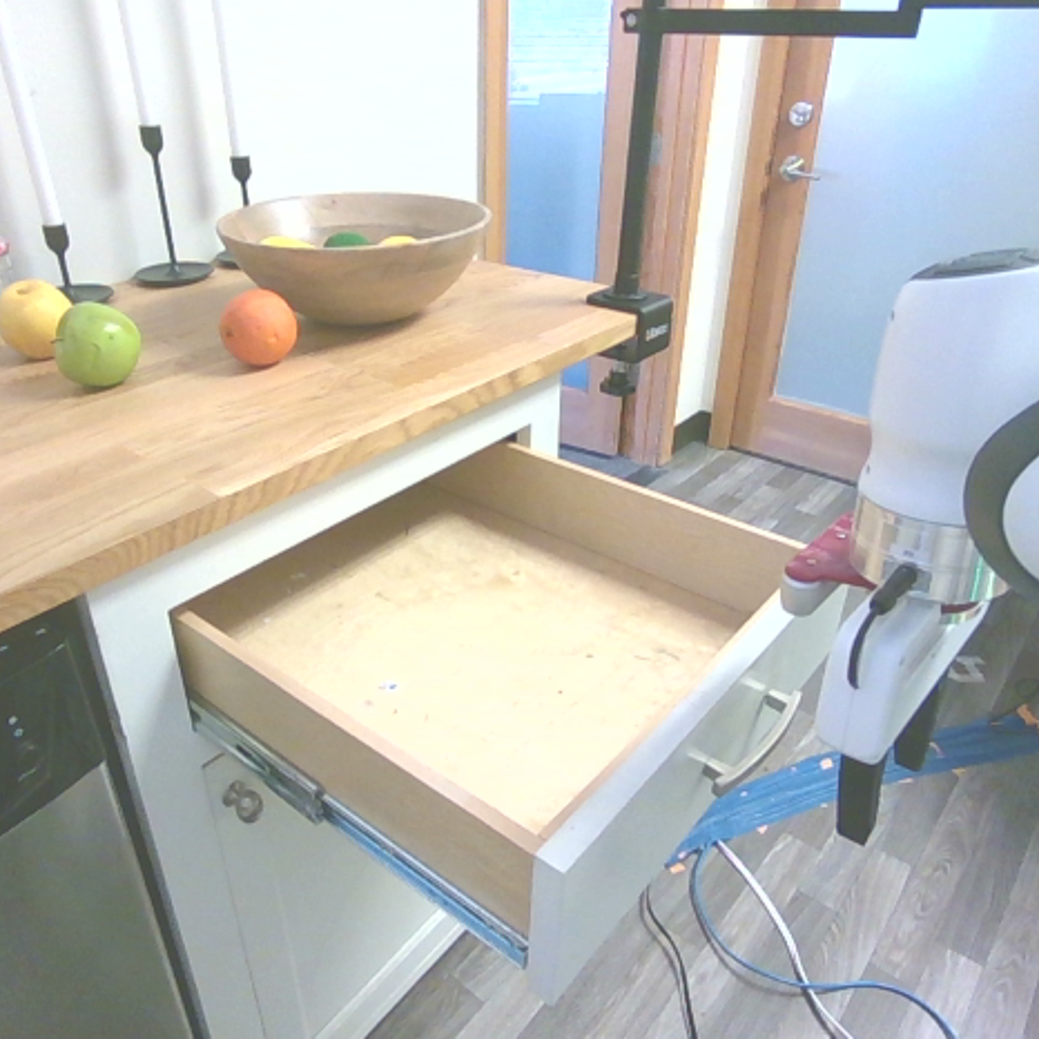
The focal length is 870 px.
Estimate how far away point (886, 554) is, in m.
0.476
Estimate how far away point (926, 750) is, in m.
0.584
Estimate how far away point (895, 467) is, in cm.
46.4
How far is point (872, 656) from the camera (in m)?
0.446
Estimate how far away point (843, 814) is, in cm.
53.8
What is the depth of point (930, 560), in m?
0.461
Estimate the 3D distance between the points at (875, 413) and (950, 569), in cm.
9.0
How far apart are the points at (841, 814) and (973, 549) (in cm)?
19.2
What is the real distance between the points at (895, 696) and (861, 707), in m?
0.017
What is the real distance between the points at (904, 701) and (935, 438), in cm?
14.0
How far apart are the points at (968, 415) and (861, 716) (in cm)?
16.1
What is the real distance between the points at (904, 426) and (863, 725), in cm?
15.6
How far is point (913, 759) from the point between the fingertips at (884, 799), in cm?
4.1
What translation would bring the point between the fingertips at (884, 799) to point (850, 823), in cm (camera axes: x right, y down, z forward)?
-3.7, 0.3, -3.5
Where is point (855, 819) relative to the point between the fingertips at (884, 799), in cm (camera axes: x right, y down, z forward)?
-3.7, -0.1, -3.9
